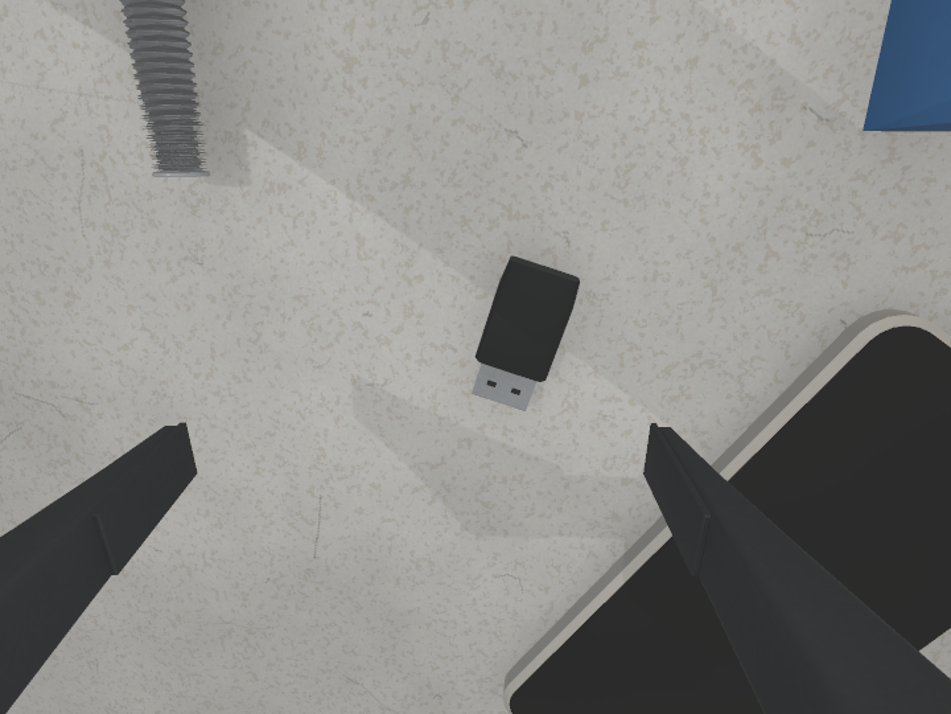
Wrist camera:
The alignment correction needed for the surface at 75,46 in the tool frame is 8.0cm to the left and 7.1cm up.
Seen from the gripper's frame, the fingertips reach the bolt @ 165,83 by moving 5.2cm to the left, 6.3cm up and 3.7cm forward.
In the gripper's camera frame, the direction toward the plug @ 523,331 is up.
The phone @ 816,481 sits 13.3cm from the camera.
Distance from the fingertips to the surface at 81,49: 12.0cm.
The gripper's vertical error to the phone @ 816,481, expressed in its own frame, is 2.3cm down.
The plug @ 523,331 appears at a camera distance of 12.9cm.
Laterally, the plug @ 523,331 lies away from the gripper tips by 2.2cm to the right.
